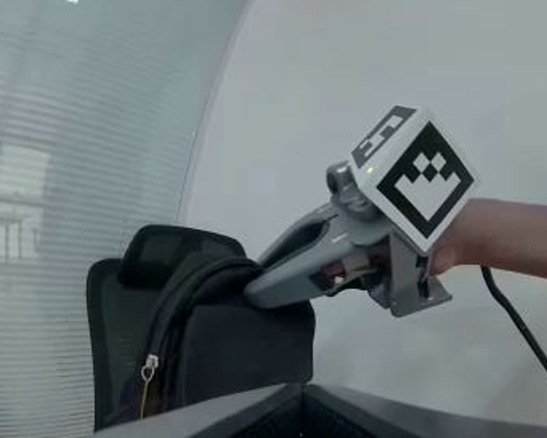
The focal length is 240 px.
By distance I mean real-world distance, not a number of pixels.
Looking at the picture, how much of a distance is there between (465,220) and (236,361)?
22.1 centimetres

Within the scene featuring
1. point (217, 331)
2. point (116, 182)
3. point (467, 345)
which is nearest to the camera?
point (217, 331)

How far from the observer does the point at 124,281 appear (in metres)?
0.575

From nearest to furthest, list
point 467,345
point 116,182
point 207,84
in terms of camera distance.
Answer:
1. point 467,345
2. point 116,182
3. point 207,84

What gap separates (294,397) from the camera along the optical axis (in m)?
0.083

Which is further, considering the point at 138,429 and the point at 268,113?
the point at 268,113

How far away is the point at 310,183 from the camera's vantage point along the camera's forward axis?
68.9 centimetres

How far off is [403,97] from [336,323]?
25.87 inches

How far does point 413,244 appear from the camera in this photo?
138mm

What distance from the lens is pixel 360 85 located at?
687 mm

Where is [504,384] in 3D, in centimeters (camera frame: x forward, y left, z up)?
(29.0, -47.4, -31.8)

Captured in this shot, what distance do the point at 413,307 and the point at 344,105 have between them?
26.42 inches

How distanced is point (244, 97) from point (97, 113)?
0.484m

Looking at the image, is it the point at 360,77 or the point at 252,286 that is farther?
the point at 360,77

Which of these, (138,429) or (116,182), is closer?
(138,429)

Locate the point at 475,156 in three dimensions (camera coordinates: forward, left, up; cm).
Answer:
(45.3, -45.3, 16.5)

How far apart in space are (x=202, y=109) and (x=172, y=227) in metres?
0.405

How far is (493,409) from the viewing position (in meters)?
0.283

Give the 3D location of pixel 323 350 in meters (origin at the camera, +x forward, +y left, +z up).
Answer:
(0.607, -0.138, -0.371)

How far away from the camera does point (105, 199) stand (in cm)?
61.9

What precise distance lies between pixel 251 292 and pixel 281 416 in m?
0.117

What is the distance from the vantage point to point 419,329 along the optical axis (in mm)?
452

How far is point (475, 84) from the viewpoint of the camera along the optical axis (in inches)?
18.70
